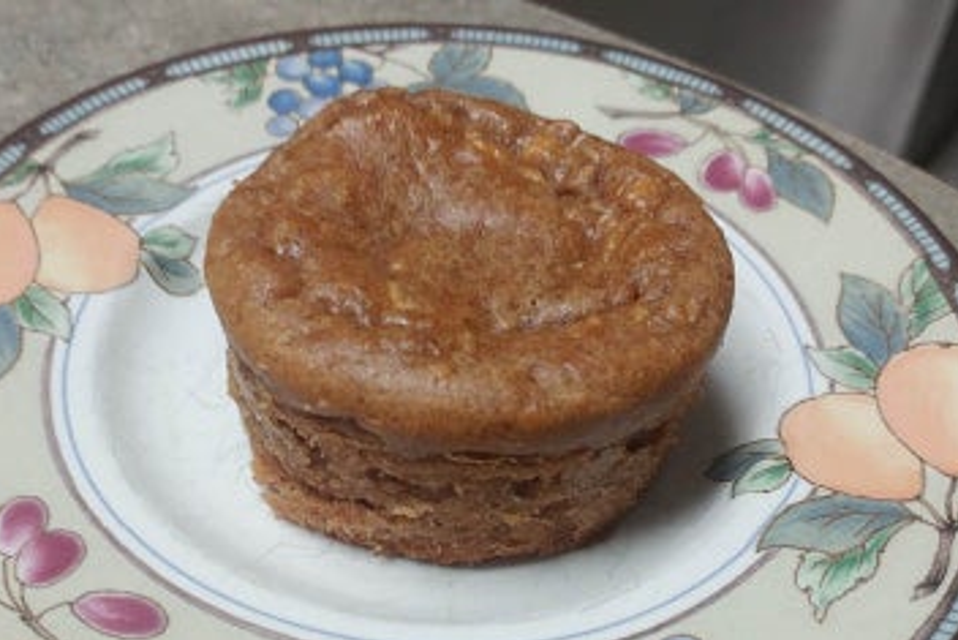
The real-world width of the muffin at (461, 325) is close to eight centimetres.
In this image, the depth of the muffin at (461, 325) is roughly thirty-seven centimetres.
